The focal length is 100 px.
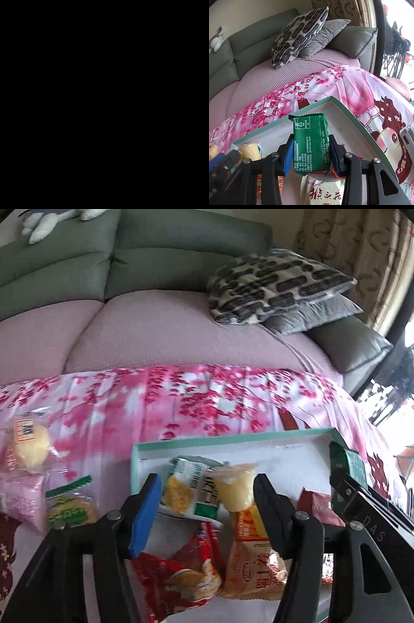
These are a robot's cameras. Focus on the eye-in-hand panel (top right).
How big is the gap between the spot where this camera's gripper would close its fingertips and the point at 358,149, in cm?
9.5

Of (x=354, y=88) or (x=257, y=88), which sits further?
(x=257, y=88)

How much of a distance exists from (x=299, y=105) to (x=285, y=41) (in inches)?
14.38

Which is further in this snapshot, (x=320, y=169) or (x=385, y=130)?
(x=385, y=130)

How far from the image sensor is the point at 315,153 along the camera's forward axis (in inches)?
3.66

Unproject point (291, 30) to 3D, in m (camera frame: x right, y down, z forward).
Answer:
(-0.095, -0.363, 0.378)

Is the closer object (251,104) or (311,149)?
(311,149)

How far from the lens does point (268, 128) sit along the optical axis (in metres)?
0.202

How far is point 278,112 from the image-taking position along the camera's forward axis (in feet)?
0.839

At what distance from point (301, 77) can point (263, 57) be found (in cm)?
58.5

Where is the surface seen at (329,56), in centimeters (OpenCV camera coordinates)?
(9.5, -24.4, 46.8)

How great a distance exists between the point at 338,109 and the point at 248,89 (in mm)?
424

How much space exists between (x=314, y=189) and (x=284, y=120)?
0.501 feet

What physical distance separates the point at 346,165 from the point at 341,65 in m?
0.413

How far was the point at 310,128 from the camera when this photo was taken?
0.109 m

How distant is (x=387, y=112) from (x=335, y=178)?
193 millimetres

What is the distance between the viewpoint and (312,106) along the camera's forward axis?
217mm

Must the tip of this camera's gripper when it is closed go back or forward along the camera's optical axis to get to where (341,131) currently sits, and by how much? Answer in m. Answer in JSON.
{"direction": "forward", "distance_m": 0.057}

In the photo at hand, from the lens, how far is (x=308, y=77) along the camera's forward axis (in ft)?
1.181

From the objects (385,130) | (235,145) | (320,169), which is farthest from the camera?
(235,145)

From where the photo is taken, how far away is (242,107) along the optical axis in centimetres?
33.1

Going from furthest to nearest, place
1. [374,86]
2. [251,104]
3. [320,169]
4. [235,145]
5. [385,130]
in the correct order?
1. [251,104]
2. [374,86]
3. [235,145]
4. [385,130]
5. [320,169]

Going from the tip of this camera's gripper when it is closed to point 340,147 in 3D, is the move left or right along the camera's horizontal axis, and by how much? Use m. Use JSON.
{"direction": "right", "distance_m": 0.029}

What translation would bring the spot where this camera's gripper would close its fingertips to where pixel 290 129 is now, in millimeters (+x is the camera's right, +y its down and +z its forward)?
(-48, 13, 84)

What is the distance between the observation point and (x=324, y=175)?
0.122 metres

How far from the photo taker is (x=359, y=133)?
6.40 inches

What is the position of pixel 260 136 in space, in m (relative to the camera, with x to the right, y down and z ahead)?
(-0.124, 0.080, 0.199)
